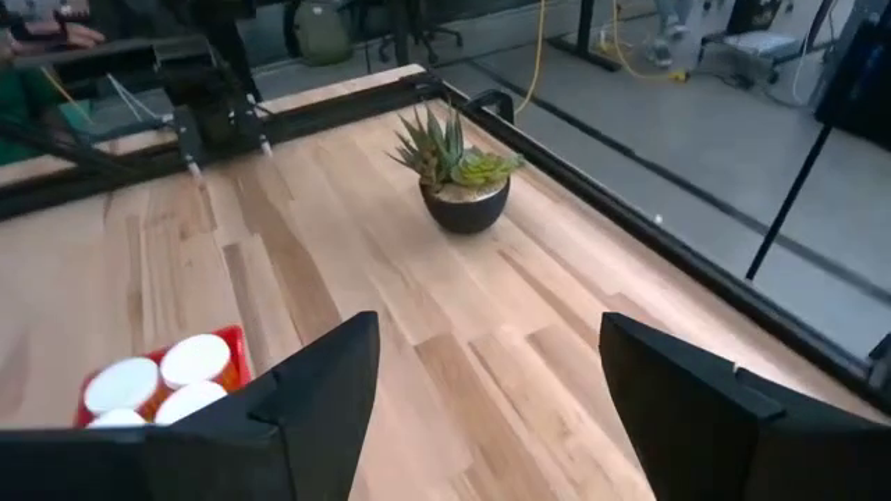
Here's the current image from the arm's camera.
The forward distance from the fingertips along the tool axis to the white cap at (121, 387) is 16 centimetres.
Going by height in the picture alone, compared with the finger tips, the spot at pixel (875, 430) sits lower.
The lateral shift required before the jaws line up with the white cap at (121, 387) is 24 centimetres to the left.
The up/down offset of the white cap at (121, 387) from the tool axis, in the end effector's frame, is 14 centimetres down.
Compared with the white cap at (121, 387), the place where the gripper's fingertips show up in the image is higher.
